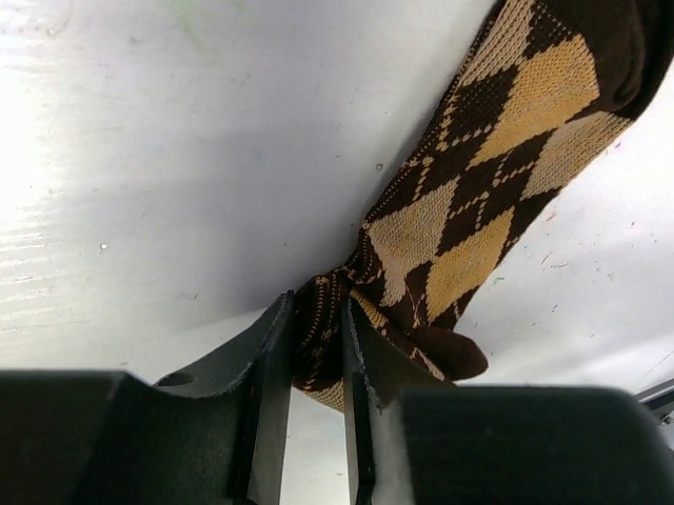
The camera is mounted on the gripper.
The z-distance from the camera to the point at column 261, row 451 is 9.3 centimeters.
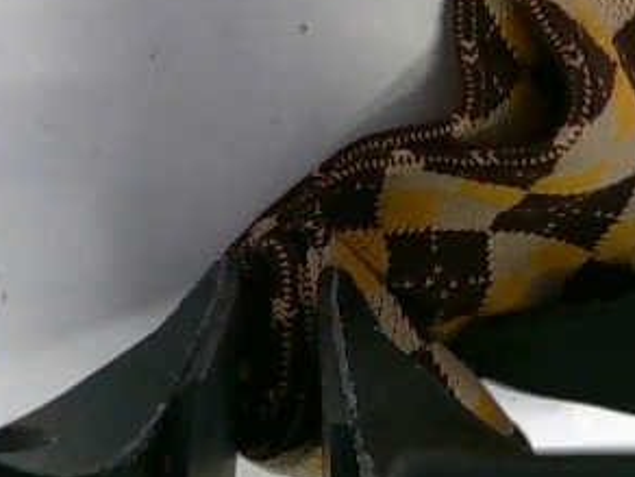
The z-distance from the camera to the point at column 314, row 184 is 15.2 centimeters.
